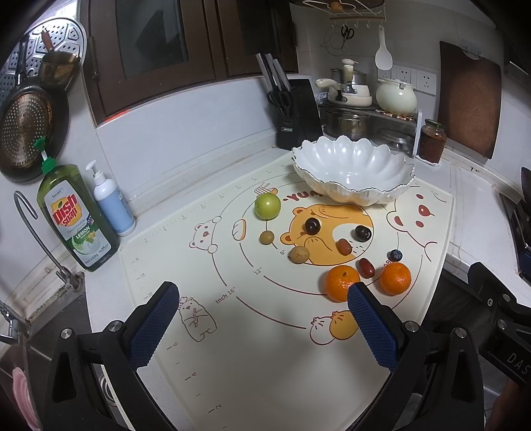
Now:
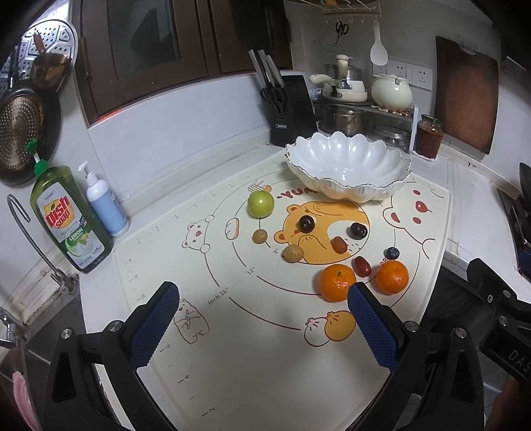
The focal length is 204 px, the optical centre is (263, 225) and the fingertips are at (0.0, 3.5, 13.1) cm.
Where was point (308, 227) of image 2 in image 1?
[313, 230]
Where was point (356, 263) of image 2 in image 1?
[360, 264]
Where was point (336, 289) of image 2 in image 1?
[341, 289]
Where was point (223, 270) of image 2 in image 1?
[230, 269]
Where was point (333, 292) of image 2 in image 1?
[338, 292]
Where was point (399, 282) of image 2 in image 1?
[402, 283]
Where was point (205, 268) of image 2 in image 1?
[212, 267]
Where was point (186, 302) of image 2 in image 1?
[193, 301]
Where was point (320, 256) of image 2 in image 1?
[326, 257]
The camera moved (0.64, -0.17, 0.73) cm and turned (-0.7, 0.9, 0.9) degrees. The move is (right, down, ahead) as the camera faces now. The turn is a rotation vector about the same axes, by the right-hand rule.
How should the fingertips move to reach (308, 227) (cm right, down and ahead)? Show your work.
Match in image 1: (313, 230)
Lens distortion: small
Corrected for the turn = (313, 230) rotated by (0.7, -0.9, -0.9) degrees = (310, 227)
Parallax in x = 310 - 308 = 2 px, too small to triangulate
Depth ≈ 32.2 cm
Right of the camera = (x - centre x) × depth / focal length = (308 - 263) × 32.2 / 204 = 7.1 cm
Down from the camera = (y - centre y) × depth / focal length = (227 - 225) × 32.2 / 204 = 0.3 cm
From the fingertips = (right, down, depth) - fingertips = (7.1, 0.3, 32.2) - (0.0, 3.5, 13.1) = (7.1, -3.2, 19.1) cm
Between the fingers? no
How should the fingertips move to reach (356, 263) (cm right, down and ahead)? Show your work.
Match in image 1: (360, 264)
Lens distortion: small
Corrected for the turn = (360, 264) rotated by (0.7, -0.9, -0.9) degrees = (356, 260)
Parallax in y = 260 - 263 = -3 px, too small to triangulate
Depth ≈ 26.0 cm
Right of the camera ≈ 13.0 cm
Down from the camera ≈ 5.3 cm
From the fingertips = (right, down, depth) - fingertips = (13.0, 5.3, 26.0) - (0.0, 3.5, 13.1) = (13.0, 1.8, 12.9) cm
Between the fingers? no
